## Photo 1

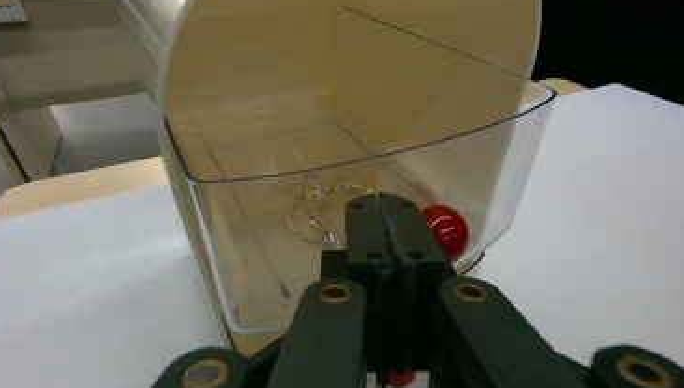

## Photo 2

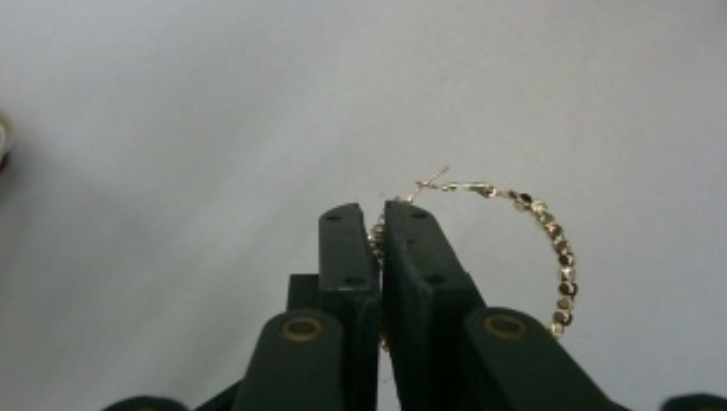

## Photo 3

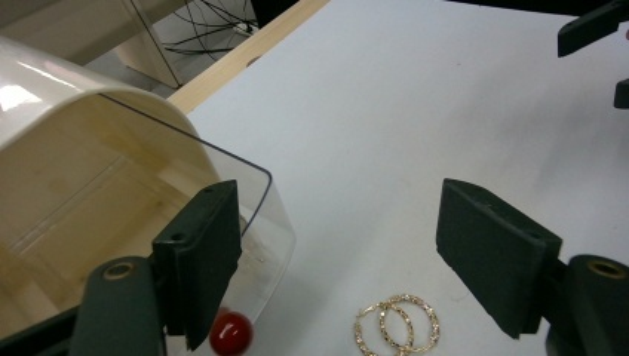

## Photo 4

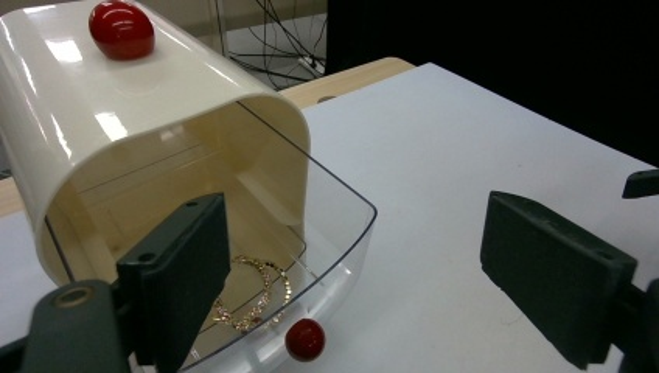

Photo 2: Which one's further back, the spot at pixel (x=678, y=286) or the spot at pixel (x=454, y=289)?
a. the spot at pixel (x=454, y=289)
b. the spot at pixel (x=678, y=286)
b
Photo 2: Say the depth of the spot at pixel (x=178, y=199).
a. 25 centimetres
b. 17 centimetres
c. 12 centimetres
b
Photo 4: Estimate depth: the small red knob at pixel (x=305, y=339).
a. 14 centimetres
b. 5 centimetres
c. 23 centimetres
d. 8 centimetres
a
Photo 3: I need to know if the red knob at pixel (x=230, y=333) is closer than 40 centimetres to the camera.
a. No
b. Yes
b
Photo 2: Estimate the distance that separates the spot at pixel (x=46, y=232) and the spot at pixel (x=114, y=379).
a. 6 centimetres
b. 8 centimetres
a
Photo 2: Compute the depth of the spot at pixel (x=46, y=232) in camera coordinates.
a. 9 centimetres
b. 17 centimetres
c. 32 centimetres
b
